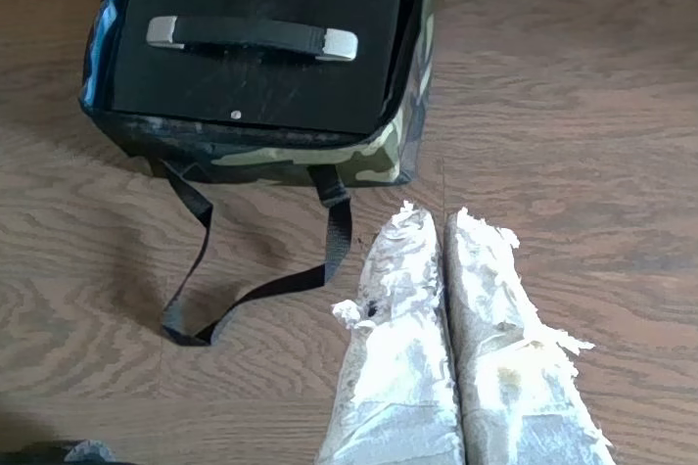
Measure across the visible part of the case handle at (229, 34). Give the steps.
Physical size ≈ 20.0 cm
Edges: (147, 28), (357, 44)
Apparent size = √((357 - 147)² + (44 - 28)²) = 211 px
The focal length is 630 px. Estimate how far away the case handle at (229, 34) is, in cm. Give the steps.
Depth = focal length × physical size / apparent size = 630 × 20.0 / 211 = 59.7 cm
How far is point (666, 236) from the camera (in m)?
0.669
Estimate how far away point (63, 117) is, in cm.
74.9
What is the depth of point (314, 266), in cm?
68.8
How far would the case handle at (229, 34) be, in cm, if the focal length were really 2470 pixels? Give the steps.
Depth = focal length × physical size / apparent size = 2470 × 20.0 / 211 = 234.1 cm
